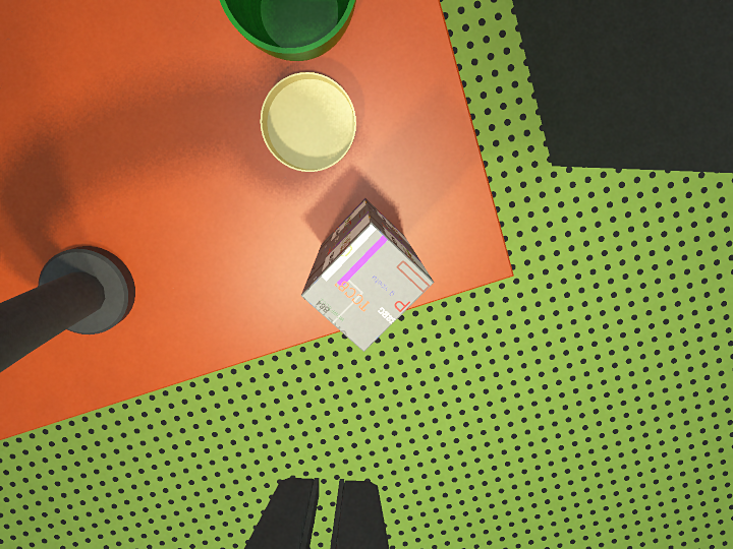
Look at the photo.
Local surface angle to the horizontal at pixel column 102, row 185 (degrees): 0
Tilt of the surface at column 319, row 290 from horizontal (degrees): 0
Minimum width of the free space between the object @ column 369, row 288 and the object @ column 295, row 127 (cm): 4.4
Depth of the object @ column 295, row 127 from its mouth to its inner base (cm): 2.9
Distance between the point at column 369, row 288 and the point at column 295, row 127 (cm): 23.6
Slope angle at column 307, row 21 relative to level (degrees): 0
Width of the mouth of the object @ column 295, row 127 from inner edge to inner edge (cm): 8.5
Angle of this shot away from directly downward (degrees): 13
